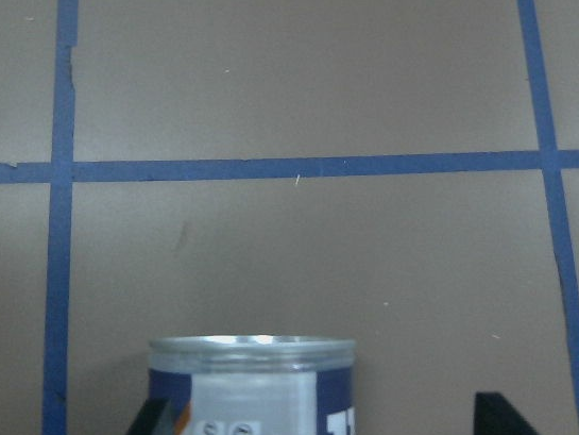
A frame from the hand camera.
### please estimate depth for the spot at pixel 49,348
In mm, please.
210 millimetres

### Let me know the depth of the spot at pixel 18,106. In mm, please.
230 millimetres

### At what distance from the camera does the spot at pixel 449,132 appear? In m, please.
0.249 metres

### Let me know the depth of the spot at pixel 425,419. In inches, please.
8.6 inches

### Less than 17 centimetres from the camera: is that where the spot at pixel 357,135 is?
no

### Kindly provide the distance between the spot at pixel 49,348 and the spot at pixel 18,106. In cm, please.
11.3 centimetres

